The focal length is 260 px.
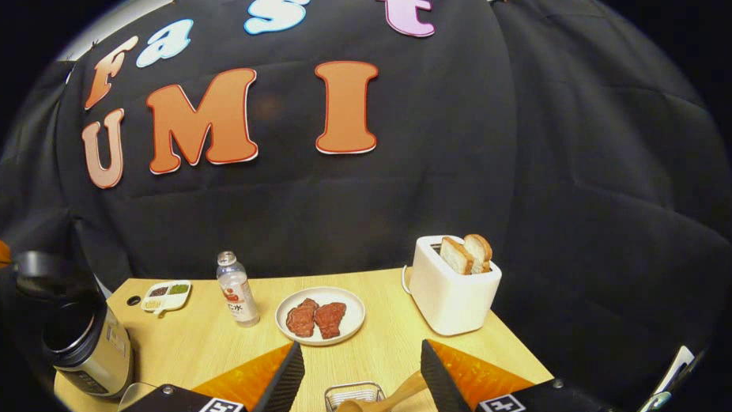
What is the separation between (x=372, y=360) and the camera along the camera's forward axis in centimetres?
37.2

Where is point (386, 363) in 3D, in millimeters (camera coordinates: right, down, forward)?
(38, 311, 365)

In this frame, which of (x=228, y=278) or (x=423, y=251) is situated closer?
(x=228, y=278)

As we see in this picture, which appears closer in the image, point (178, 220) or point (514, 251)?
point (178, 220)

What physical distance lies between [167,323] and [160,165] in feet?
1.622

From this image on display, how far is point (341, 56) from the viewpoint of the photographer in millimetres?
587

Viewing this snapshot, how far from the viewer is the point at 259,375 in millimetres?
86

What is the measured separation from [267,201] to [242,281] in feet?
0.945

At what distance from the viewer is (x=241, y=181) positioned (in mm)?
630

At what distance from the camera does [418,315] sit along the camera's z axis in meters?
0.503

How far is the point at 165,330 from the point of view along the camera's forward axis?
390 mm

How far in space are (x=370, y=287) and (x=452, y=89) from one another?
2.284ft

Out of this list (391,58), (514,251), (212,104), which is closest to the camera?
(212,104)

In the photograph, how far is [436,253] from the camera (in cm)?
49.2

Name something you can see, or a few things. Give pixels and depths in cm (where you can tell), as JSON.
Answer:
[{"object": "rice cooker", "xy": [88, 345]}, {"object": "table", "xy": [396, 338], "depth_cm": 43.2}, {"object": "toaster", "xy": [454, 288], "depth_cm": 39.7}, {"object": "bottle", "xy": [237, 289], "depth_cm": 42.9}]

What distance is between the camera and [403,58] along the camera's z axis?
0.619m

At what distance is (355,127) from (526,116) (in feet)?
1.848

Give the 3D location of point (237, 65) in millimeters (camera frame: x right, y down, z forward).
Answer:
(-337, -448, 524)
